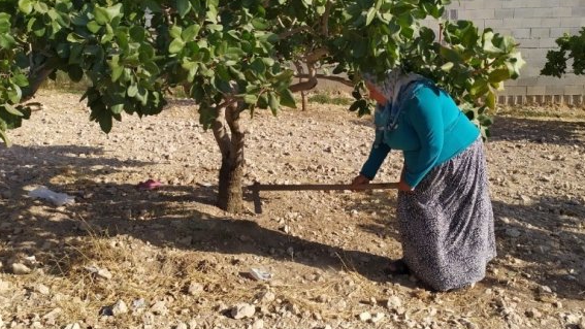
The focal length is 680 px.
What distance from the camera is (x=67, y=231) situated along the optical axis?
418 centimetres

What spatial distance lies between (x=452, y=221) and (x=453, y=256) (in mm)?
183

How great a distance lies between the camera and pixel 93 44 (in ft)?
8.29

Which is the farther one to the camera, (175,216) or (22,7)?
(175,216)

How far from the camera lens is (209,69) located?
2.59m

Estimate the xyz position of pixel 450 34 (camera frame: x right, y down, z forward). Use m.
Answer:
(0.72, -0.60, 3.06)

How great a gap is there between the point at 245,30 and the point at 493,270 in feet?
6.84

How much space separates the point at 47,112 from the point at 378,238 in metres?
6.22

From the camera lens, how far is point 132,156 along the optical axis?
21.1 feet

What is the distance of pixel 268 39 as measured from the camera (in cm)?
283

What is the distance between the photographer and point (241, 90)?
2801 millimetres

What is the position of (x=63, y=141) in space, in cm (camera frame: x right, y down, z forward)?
(-240, -24, 722)

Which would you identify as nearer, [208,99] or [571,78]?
[208,99]

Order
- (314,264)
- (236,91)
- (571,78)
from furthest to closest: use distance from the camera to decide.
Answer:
(571,78)
(314,264)
(236,91)

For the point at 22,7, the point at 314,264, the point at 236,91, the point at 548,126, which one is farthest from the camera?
the point at 548,126

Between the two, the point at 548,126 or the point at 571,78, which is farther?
the point at 571,78

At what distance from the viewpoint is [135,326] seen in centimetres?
316

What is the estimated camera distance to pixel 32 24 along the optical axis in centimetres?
256

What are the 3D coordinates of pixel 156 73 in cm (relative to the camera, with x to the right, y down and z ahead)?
(-50, -34, 253)

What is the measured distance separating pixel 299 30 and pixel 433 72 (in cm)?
78

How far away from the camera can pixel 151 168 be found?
231 inches

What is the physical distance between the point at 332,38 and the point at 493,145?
15.5ft

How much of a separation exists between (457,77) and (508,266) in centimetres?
143
